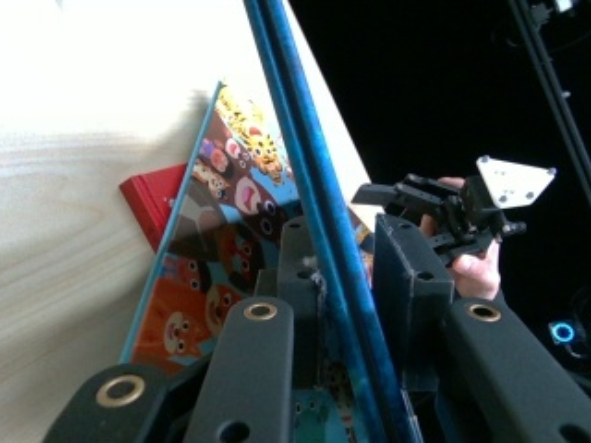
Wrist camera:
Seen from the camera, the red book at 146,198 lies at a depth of 0.223 m.
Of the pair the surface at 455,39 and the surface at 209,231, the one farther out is the surface at 455,39.
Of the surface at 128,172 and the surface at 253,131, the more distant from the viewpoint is the surface at 253,131.
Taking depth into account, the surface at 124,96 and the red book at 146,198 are 0.072 m apart.
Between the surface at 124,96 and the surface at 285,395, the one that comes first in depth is the surface at 285,395.
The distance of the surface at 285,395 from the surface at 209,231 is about 0.180 m.
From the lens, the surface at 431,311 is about 0.076 m away.
